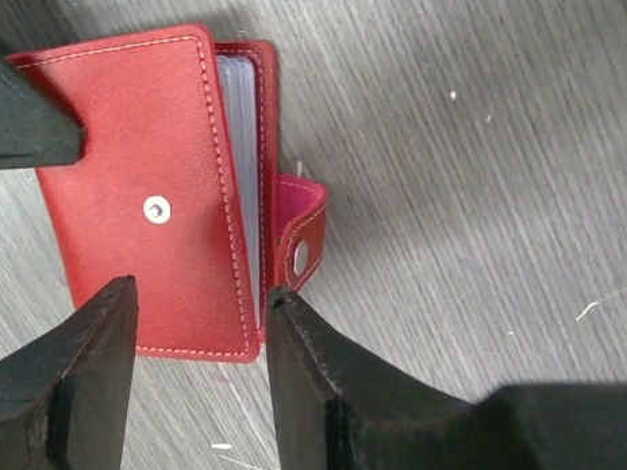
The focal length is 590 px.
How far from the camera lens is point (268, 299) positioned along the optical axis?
13.6cm

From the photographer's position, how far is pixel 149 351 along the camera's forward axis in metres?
0.19

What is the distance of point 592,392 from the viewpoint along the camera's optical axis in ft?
0.13

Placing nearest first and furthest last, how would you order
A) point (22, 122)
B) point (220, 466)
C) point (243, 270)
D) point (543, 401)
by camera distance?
point (543, 401) → point (22, 122) → point (243, 270) → point (220, 466)

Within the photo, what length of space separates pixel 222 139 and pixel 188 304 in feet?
0.18

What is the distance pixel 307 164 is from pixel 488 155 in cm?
5.2

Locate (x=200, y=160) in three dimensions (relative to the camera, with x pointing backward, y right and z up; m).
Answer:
(-0.162, -0.032, 0.021)

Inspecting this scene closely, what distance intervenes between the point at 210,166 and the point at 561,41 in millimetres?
97

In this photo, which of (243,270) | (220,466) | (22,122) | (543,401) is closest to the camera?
(543,401)

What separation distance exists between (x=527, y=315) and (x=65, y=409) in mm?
157

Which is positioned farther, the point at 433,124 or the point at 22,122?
the point at 433,124

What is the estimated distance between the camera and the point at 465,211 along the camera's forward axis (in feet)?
0.61

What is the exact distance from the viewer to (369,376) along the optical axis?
0.09 metres

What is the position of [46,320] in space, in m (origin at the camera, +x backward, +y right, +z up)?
(-0.231, -0.112, -0.036)

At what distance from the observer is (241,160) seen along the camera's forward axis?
168 mm

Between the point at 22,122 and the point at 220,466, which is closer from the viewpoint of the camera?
the point at 22,122

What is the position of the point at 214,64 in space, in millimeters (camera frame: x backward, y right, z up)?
(-151, -26, 45)

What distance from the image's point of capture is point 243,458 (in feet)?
0.80

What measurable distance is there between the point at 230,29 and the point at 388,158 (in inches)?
2.41

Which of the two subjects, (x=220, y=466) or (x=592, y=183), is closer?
(x=592, y=183)

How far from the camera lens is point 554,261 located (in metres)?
0.19

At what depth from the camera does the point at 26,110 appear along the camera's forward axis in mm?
152

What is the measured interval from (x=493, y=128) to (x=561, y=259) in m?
0.04
